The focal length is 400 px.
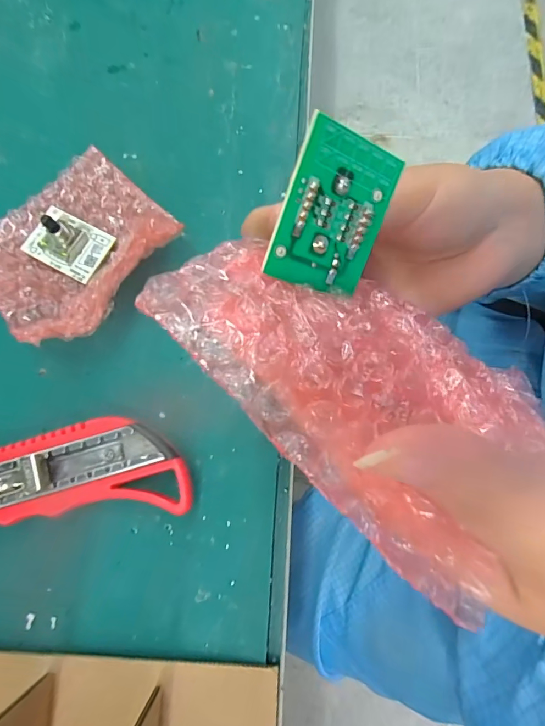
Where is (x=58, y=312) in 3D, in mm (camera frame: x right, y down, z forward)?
(-107, -26, 202)

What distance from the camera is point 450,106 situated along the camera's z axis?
3.918 feet

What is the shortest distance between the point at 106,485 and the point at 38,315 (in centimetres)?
9.0

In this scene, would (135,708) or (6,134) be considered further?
(6,134)

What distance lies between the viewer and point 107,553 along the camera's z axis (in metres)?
0.185

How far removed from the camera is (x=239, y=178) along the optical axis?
0.774 ft

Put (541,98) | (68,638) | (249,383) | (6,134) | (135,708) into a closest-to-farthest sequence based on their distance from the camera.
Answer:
(249,383) → (68,638) → (135,708) → (6,134) → (541,98)

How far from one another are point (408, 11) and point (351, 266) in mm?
1658

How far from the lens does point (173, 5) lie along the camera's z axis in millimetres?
271

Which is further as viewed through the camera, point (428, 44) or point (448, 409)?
point (428, 44)

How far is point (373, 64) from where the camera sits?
1.218 m

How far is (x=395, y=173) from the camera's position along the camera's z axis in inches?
4.44

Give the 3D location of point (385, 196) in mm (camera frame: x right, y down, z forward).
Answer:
(32, -47, 114)

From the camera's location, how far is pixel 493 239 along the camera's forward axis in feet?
0.567

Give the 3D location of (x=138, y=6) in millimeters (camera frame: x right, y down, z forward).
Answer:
(-89, -237, 268)

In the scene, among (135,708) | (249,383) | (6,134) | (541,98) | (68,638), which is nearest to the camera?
(249,383)

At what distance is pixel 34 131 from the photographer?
0.246 meters

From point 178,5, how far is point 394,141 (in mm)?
1082

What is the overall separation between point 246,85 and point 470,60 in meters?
1.411

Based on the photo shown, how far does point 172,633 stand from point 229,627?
0.084ft

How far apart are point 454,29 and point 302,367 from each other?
1.703m

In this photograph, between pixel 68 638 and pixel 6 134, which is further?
pixel 6 134

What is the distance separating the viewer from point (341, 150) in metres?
0.105
